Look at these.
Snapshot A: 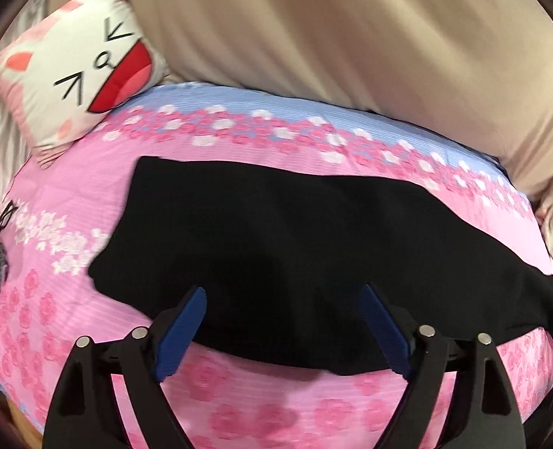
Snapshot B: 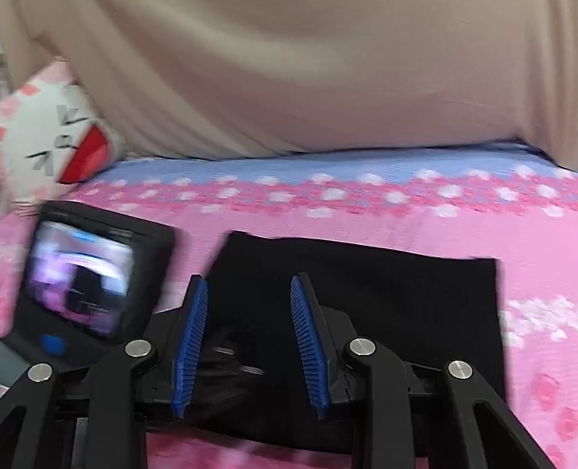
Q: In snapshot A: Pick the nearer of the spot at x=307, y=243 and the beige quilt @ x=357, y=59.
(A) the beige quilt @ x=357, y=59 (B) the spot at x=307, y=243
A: B
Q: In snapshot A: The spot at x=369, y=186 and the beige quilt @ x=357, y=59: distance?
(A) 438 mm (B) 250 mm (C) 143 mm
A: B
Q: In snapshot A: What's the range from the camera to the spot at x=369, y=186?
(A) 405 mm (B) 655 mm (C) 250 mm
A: C
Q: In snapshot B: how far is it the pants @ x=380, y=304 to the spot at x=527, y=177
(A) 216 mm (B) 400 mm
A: B
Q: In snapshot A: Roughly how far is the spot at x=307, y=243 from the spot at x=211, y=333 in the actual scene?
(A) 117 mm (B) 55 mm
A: A
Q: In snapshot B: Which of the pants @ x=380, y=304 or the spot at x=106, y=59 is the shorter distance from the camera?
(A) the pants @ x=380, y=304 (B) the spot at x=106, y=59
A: A
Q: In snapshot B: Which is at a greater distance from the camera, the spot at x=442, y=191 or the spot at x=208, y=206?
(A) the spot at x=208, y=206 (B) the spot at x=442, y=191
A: A
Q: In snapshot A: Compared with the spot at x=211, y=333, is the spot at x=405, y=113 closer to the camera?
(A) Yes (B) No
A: B
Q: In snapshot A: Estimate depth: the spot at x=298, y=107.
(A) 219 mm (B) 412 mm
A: B
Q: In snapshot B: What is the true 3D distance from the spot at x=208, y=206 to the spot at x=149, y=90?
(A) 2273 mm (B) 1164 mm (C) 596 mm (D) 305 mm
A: D
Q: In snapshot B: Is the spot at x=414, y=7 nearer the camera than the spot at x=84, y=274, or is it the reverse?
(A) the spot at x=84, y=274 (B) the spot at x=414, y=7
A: A
